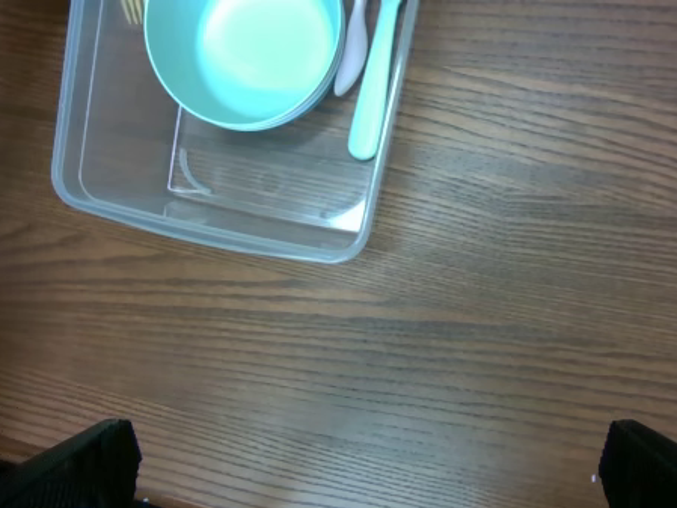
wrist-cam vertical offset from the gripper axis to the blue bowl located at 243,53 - 6.7 cm up
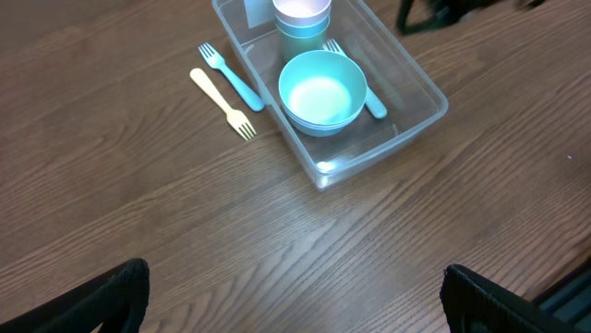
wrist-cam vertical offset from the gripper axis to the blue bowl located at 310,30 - 6.0 cm up
